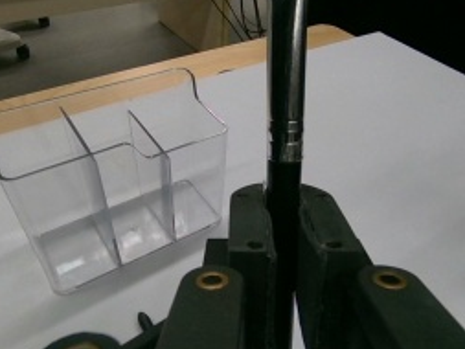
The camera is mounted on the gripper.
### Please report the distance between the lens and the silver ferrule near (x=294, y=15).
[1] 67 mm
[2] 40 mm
1

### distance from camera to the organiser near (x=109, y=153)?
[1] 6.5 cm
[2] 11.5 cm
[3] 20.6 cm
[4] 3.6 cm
3

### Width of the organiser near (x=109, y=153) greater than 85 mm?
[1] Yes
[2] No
1

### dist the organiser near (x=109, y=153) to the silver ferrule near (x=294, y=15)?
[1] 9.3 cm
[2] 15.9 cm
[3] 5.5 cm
2

